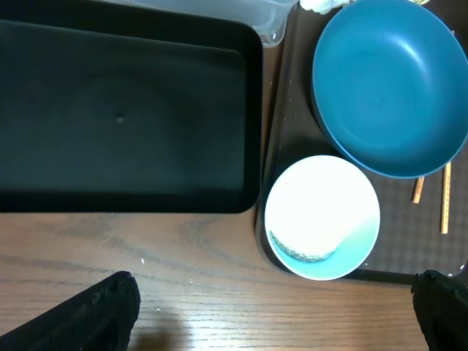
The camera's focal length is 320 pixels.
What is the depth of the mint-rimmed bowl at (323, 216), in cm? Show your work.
Physical size ~ 12.4 cm
Edges: (322, 155), (322, 280)
Apparent size = 280 - 155 = 125 px
Distance = focal length * physical size / apparent size = 320 * 12.4 / 125 = 31.7 cm
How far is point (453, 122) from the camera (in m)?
0.366
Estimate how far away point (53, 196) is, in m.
0.288
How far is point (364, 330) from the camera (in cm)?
35.7
